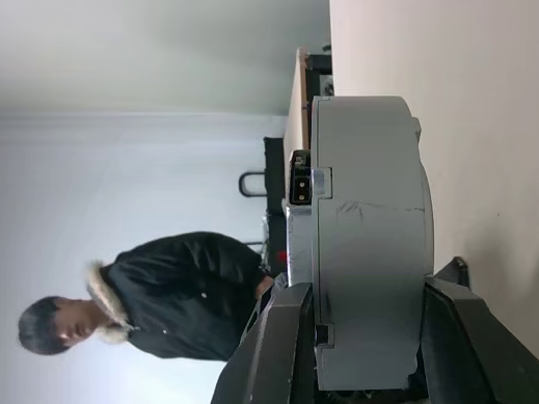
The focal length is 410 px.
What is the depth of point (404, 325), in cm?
9.5
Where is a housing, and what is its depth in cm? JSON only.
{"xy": [368, 240], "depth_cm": 9.1}
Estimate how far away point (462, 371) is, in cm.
7.1
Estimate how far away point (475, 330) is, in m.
0.072
